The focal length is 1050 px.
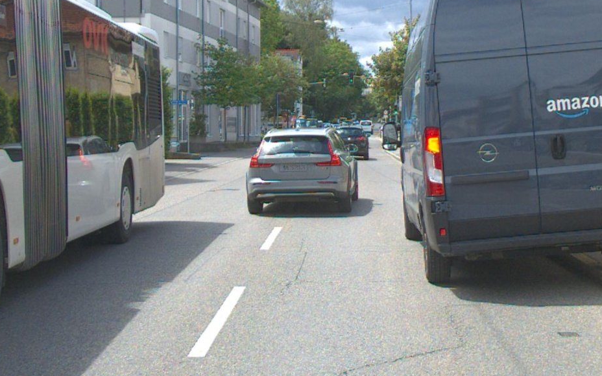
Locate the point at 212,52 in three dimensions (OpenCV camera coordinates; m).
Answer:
(-5.36, -7.85, 63.57)

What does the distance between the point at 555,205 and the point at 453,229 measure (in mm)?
947

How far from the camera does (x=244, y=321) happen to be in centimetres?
822

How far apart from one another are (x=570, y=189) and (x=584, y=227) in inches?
13.8

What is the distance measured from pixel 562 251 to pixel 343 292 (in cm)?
229

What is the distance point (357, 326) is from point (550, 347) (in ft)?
4.76

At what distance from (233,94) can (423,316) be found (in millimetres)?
54840

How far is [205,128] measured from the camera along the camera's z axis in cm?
6029

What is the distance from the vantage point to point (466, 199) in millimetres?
9419

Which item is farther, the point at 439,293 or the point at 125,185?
the point at 125,185

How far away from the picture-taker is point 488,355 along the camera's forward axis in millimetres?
6993

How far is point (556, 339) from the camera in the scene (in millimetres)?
7486

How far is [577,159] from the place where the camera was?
30.7 ft

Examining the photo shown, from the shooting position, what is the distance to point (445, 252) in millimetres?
9876

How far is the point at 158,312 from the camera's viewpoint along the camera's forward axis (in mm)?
8716

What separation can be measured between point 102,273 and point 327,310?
347cm

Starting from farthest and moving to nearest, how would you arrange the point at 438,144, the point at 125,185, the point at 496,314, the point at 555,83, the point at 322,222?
the point at 322,222 > the point at 125,185 > the point at 438,144 > the point at 555,83 > the point at 496,314

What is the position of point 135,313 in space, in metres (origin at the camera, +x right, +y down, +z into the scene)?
(-1.34, 0.97, 8.68)

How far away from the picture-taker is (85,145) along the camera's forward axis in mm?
11970

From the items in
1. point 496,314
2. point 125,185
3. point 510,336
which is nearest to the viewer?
point 510,336

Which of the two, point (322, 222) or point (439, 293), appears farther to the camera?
point (322, 222)

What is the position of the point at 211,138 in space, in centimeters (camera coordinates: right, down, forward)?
(-580, -307, 6832)
